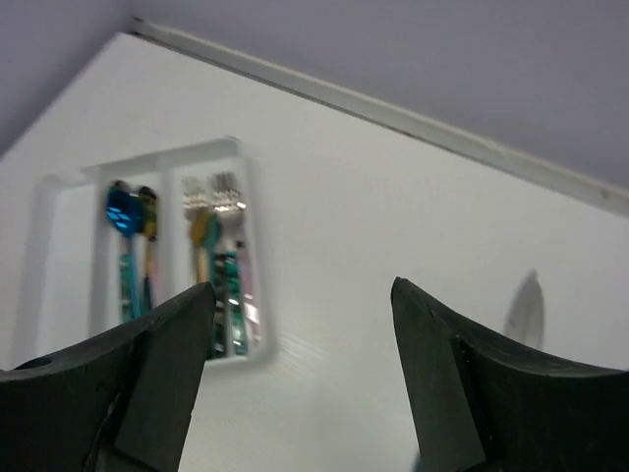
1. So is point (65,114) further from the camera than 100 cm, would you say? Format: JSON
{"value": false}
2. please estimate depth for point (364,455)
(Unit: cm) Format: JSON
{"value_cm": 36.5}
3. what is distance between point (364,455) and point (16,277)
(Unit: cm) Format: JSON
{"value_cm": 44.6}
